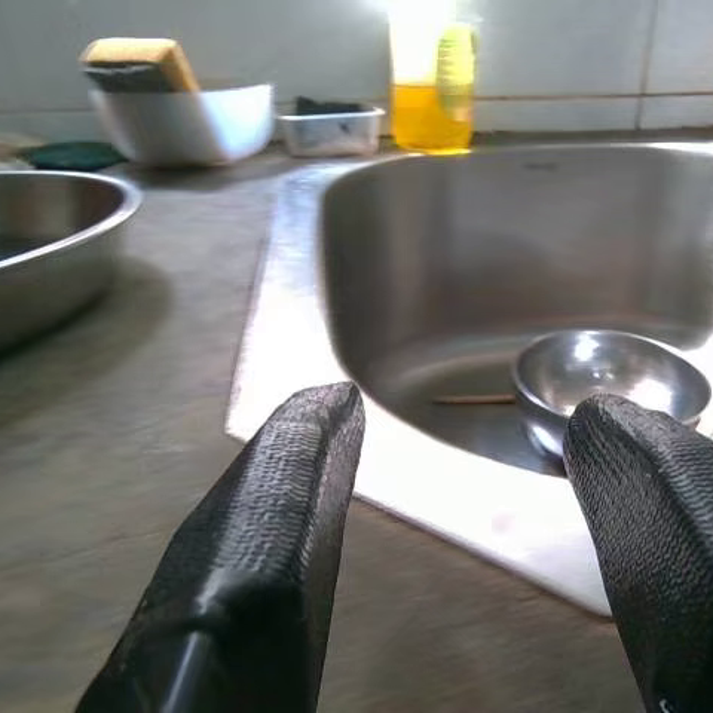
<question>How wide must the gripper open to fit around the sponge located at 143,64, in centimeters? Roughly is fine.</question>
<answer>about 3 centimeters</answer>
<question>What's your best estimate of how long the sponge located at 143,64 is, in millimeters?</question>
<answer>about 74 millimeters</answer>
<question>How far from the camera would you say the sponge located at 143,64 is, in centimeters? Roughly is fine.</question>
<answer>about 40 centimeters</answer>
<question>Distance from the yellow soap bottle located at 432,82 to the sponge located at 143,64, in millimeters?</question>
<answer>about 214 millimeters</answer>
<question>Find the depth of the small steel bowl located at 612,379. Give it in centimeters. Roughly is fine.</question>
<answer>about 48 centimeters</answer>
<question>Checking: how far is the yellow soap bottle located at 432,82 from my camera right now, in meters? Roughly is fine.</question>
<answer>about 0.48 meters</answer>
